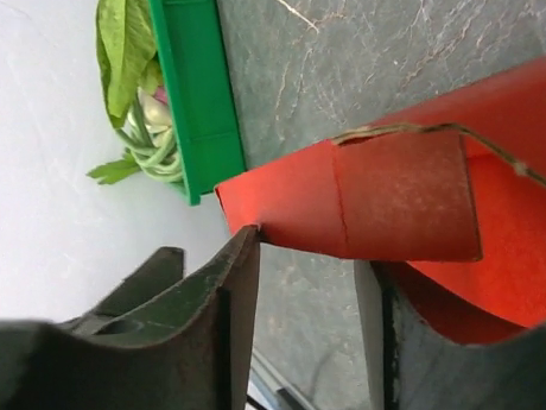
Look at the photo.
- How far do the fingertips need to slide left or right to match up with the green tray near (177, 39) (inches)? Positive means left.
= 4.6
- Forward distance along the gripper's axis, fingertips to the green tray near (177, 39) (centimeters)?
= 28.5
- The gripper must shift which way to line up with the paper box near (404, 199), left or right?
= right
